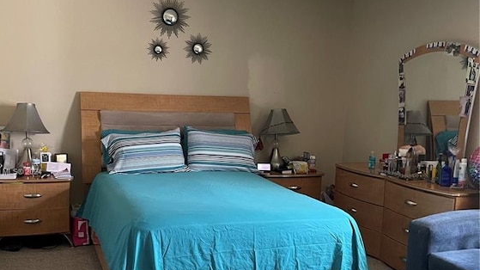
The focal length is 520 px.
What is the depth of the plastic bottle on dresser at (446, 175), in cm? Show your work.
Edge pixels: (447, 160), (444, 187)
Actual size ≈ 19.5 cm
Size in the image = √((447 − 444)² + (187 − 160)²) = 27 px
Distance from the camera = focal length × actual size / size in the image = 520 × 19.5 / 27 = 375.6 cm
